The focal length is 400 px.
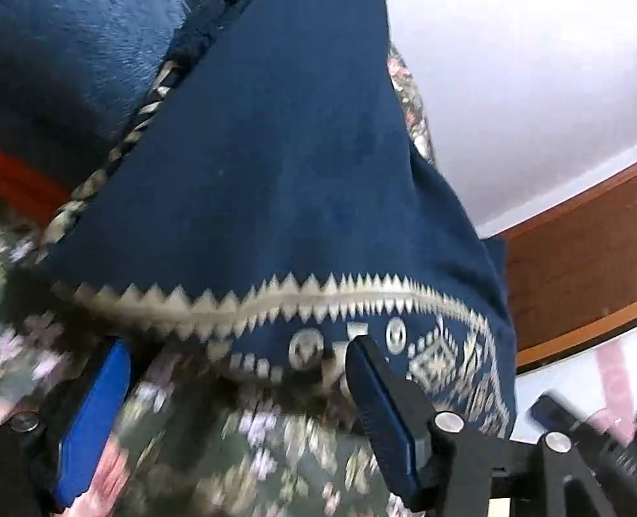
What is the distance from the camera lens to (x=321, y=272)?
127 mm

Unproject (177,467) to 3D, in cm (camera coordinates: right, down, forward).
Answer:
(-4.8, 7.7, 12.4)

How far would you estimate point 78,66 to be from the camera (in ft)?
0.246

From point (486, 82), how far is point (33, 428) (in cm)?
181.5

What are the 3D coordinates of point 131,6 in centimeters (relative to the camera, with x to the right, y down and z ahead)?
(-4.5, -6.5, 7.9)

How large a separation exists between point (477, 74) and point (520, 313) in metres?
1.196

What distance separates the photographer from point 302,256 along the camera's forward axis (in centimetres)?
12.3

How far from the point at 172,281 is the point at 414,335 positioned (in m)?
0.106

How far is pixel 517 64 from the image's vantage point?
1.405 metres

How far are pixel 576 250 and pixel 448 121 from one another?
1006 millimetres

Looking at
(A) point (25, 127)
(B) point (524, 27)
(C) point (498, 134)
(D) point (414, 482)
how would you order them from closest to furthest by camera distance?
(D) point (414, 482)
(A) point (25, 127)
(B) point (524, 27)
(C) point (498, 134)

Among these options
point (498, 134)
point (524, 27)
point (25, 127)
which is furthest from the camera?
point (498, 134)

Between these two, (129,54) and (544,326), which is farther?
(544,326)

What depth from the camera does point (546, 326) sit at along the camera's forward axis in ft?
5.856

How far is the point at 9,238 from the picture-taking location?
114mm

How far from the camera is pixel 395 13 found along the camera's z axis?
1238mm

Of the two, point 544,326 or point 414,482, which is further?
point 544,326

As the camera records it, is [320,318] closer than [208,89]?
No

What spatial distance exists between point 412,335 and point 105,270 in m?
0.120

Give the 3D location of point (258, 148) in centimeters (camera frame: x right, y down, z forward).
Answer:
(-1.5, -2.9, 10.3)

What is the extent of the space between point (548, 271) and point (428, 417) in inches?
86.39

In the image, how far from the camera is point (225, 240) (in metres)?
0.101

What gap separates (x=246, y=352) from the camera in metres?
0.117
